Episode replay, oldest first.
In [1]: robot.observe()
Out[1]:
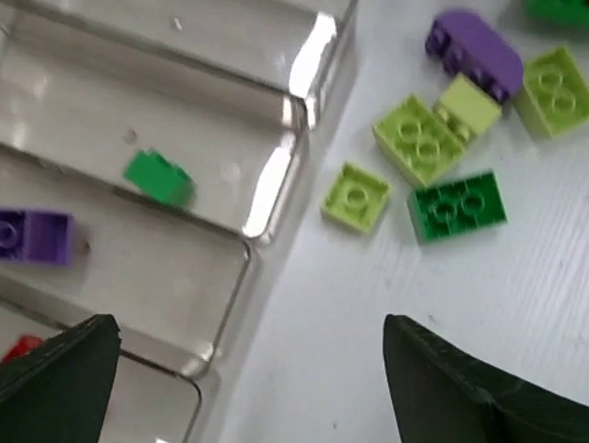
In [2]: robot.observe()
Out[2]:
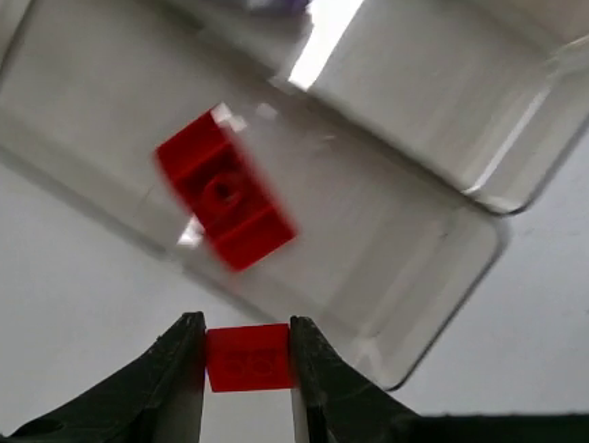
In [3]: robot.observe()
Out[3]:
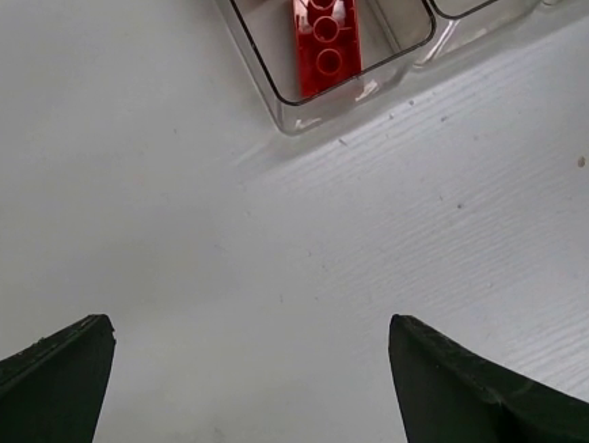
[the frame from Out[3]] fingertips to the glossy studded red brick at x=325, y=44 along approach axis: 17.5 centimetres.
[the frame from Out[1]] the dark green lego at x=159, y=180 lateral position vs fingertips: 5.6 centimetres to the left.
